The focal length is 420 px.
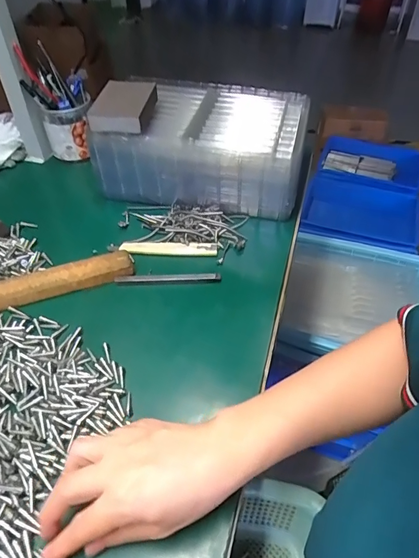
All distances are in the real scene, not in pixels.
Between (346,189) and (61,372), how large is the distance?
1358 mm

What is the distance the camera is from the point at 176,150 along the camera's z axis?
1.699 ft

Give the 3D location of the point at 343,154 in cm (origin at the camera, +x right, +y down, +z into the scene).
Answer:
(54.3, -50.7, 169.6)

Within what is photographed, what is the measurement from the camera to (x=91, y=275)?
48.2 cm

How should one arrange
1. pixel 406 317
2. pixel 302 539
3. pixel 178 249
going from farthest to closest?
1. pixel 178 249
2. pixel 302 539
3. pixel 406 317

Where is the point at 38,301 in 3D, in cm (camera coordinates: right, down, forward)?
(-19.4, 2.6, 47.3)

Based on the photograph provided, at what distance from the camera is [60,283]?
473 mm

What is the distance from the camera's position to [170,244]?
52.5cm

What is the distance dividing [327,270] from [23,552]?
72.9cm

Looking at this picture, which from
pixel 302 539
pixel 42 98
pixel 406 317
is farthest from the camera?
pixel 42 98

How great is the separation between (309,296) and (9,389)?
59.1cm

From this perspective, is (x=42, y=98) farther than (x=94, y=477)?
Yes

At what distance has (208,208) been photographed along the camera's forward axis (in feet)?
1.88

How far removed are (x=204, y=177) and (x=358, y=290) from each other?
0.45 m

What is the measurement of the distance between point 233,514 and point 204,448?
0.197 ft

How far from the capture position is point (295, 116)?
1.848ft

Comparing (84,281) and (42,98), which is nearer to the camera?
(84,281)

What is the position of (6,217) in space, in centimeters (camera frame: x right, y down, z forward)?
(-35.5, -10.8, 73.0)

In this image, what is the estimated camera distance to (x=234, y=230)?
1.798 feet

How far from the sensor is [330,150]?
1697 millimetres

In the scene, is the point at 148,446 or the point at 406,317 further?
the point at 406,317

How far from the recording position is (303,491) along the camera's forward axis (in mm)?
396

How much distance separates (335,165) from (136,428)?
5.338ft
